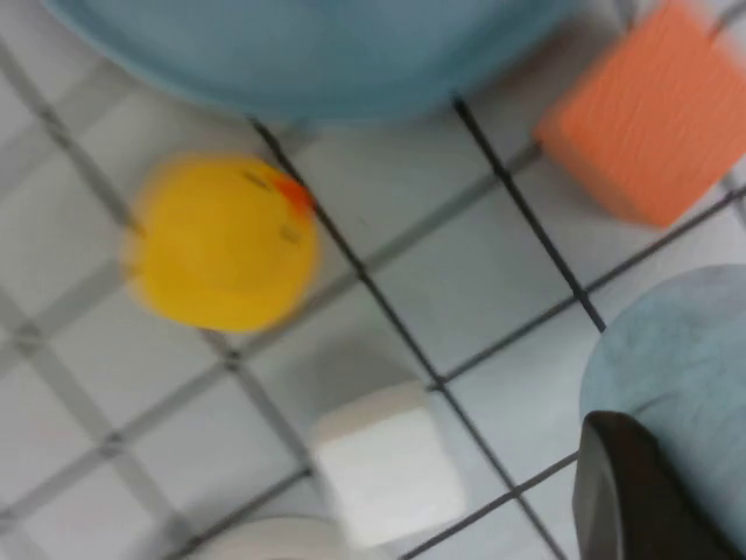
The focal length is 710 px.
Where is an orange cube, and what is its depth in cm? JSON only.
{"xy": [648, 131], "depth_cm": 18.7}
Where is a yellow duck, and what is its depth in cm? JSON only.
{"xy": [222, 253], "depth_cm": 20.8}
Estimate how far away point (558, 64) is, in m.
0.223
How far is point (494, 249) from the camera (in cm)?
23.1
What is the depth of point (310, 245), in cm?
20.2
